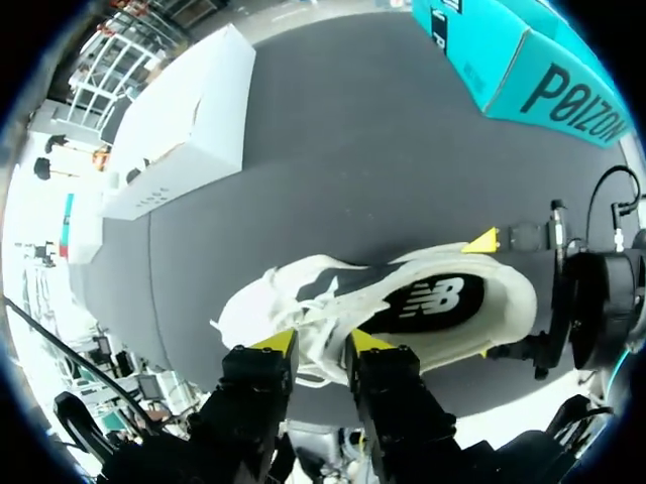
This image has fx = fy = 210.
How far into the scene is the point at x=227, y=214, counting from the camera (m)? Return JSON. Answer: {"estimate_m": 0.263}
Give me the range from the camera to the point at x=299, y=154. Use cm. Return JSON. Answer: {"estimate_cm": 23.6}
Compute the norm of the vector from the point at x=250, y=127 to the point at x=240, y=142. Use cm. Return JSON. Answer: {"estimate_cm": 2.9}
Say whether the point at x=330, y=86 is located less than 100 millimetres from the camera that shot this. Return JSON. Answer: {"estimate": false}
